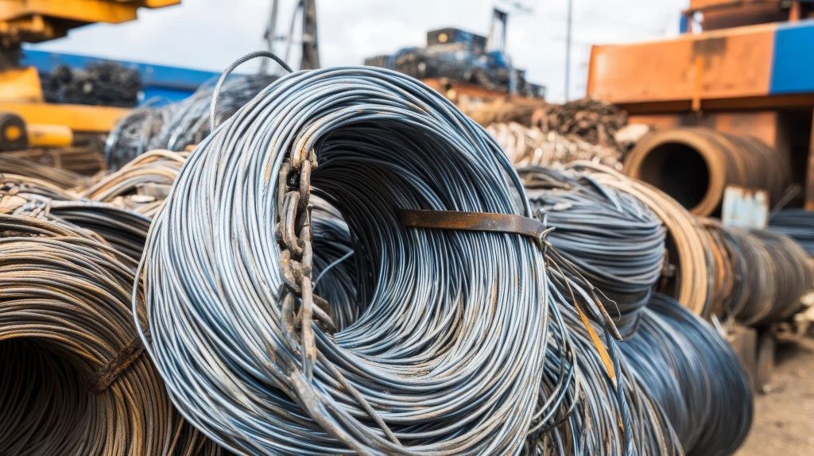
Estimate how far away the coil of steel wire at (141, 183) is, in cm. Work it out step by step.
Edge pixels: (103, 202), (188, 152)
Physical size ≈ 35.7 cm
Size in pixels = sqrt((188 - 103)^2 + (202 - 152)^2) = 99 px
Focal length ≈ 610 px
Distance from the camera = focal length * physical size / size in pixels = 610 * 35.7 / 99 = 220.0 cm
